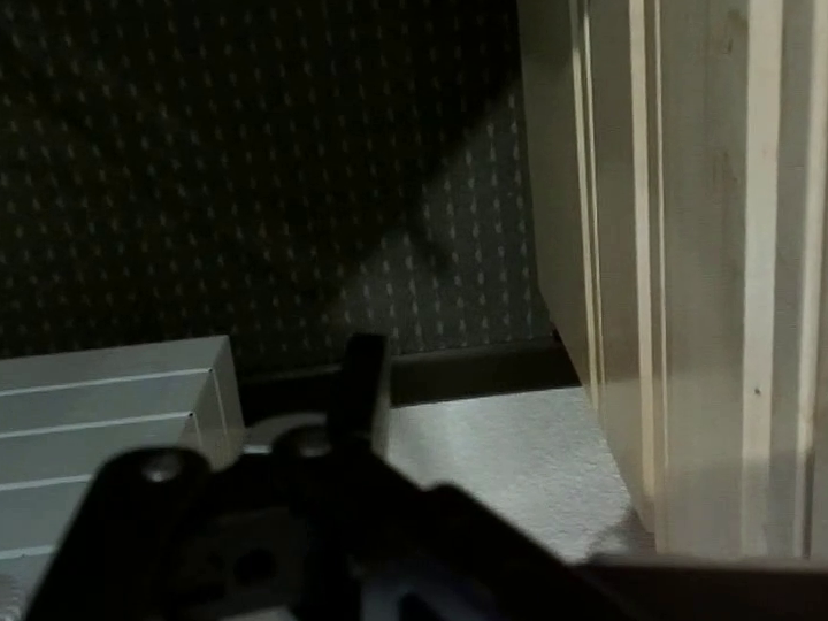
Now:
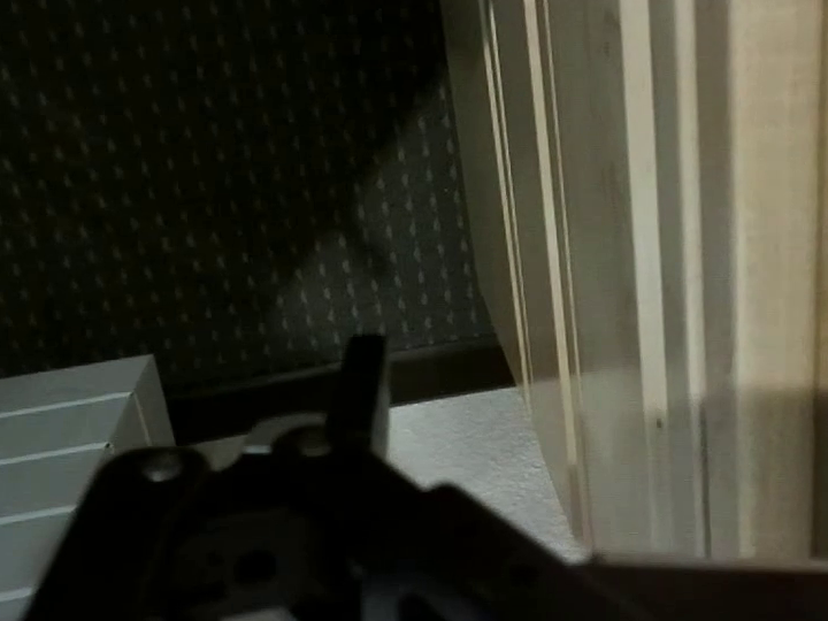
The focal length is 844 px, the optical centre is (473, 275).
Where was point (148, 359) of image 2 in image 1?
[224, 339]
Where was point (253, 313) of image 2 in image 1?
[317, 304]
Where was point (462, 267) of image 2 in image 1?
[521, 270]
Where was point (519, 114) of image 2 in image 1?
[612, 114]
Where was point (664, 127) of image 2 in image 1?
[790, 113]
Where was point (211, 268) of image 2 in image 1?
[279, 259]
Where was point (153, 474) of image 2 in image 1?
on the gripper
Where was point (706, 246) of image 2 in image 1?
out of view
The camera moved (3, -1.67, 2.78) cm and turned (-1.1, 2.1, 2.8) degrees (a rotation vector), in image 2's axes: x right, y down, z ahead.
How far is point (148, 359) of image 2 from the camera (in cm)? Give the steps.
In image 1: (224, 339)
Lens distortion: small
With the camera's turn undone = (224, 339) rotated by (1.1, -2.1, -2.8) degrees = (193, 336)
Parallax in x = 193 - 148 = 45 px
Pixels from centre = 193 - 473 = -280 px
Depth = (focal length * move right - pixels from centre * move ahead) / parallax = (844 * 3 - (-280) * 2.78) / 45 = (2532 - (-778.4)) / 45 = 3310.4 / 45 = 73.6 cm
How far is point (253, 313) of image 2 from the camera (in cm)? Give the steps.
In image 1: (317, 304)
Lens distortion: small
With the camera's turn undone = (317, 304) rotated by (1.1, -2.1, -2.8) degrees = (286, 296)
Parallax in x = 286 - 253 = 33 px
Pixels from centre = 286 - 473 = -187 px
Depth = (focal length * move right - pixels from centre * move ahead) / parallax = (844 * 3 - (-187) * 2.78) / 33 = (2532 - (-519.86)) / 33 = 3051.86 / 33 = 92.5 cm
